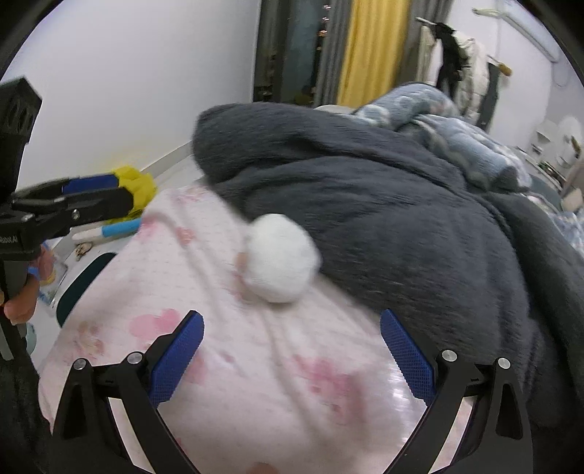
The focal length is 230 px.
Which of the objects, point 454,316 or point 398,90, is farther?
point 398,90

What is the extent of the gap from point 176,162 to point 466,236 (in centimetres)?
158.4

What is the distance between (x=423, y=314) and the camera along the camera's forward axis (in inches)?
5.53

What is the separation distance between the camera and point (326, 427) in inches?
4.21

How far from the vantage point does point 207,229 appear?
0.736ft

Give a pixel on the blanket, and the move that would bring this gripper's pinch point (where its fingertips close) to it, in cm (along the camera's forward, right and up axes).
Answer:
(420, 219), offset (3.9, 10.8, 6.0)

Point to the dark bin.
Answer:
(82, 283)

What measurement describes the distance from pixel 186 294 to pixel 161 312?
26mm

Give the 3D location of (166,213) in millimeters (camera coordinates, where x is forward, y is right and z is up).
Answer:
(229, -144, 38)

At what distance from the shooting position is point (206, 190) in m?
0.282

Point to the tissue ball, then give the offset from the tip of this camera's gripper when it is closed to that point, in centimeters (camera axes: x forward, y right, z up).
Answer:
(279, 257), offset (2.6, -0.9, 2.9)

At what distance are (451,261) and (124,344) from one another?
10.22 inches

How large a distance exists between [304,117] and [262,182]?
0.091 m

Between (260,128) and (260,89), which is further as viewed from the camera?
(260,89)

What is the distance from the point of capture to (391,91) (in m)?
0.391

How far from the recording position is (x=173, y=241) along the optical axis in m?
0.207

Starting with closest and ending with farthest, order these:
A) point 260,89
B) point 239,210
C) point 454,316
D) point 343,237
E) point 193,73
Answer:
point 454,316
point 343,237
point 239,210
point 193,73
point 260,89

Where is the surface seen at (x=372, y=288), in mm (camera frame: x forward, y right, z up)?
(165, 63, -33)

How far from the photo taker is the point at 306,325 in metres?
0.169

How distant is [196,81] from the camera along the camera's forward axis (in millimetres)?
1137
